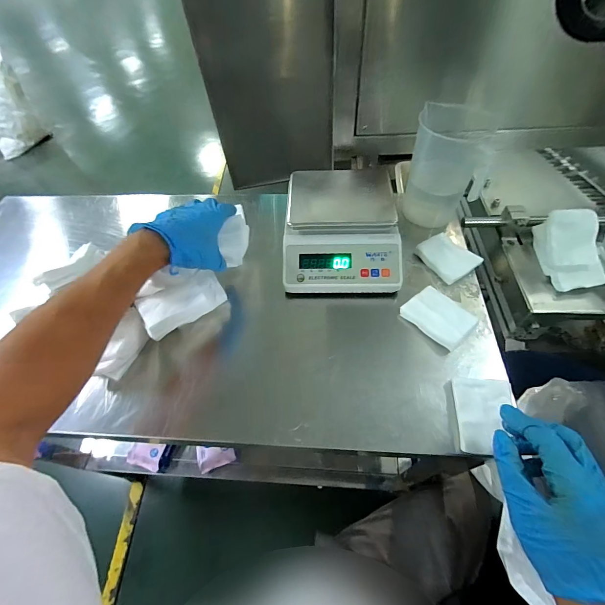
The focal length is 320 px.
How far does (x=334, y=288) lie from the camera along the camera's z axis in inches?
20.14

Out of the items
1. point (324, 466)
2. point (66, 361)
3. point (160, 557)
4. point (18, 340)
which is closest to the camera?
point (18, 340)

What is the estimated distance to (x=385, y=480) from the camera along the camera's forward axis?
843 mm

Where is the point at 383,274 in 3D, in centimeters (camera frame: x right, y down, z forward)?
(12.7, -4.3, 50.2)

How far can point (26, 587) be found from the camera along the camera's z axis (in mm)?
182

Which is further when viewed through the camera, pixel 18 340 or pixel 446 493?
pixel 446 493

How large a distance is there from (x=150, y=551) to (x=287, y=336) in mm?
1063

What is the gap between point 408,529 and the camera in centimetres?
53.8

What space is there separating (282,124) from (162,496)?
1.739 m

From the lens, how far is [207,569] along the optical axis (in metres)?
1.078

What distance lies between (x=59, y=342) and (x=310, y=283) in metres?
0.324

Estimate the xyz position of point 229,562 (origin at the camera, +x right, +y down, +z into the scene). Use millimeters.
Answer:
(-251, 891, 1103)

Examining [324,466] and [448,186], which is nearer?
[448,186]

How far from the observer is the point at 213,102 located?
1552mm

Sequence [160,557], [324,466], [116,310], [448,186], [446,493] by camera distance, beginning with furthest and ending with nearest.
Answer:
[160,557] > [324,466] > [446,493] > [448,186] > [116,310]

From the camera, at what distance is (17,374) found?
28.6cm

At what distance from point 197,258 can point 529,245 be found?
0.576 m

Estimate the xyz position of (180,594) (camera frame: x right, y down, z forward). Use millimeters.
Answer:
(-387, 930, 1023)

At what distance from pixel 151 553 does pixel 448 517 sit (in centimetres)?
100.2

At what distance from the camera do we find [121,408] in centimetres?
43.9

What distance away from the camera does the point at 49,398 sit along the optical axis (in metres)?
0.310

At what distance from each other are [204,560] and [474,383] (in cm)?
116.0
